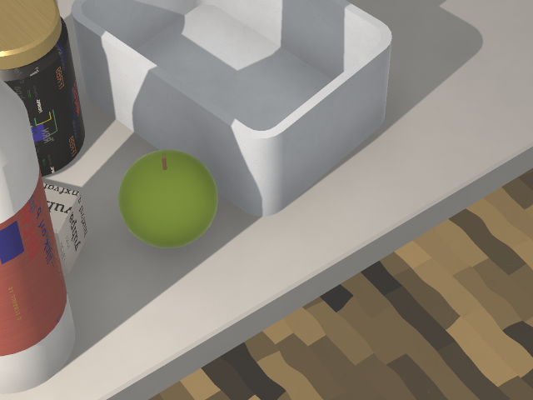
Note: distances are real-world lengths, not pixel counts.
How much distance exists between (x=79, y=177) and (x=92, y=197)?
0.020 metres

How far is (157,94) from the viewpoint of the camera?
821 mm

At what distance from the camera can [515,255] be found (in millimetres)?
1697

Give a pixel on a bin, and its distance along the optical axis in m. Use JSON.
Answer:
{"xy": [242, 79], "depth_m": 0.905}

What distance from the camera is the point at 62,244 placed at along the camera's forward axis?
0.777 metres

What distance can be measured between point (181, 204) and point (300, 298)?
0.101 metres

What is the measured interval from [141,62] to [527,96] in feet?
0.906

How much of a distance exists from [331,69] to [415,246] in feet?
2.753

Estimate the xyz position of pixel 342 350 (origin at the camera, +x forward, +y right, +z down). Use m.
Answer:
(1.604, 0.096, 0.189)

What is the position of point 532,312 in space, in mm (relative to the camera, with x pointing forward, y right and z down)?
(1638, 342, 145)

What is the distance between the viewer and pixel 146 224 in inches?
30.58

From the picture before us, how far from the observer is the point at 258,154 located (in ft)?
2.566

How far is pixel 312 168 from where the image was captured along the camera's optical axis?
2.734ft

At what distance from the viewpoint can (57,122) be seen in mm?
818

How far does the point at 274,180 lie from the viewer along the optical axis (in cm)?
80.4

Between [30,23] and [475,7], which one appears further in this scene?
[475,7]

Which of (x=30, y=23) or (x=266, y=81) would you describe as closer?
(x=30, y=23)

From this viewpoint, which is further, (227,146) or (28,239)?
(227,146)
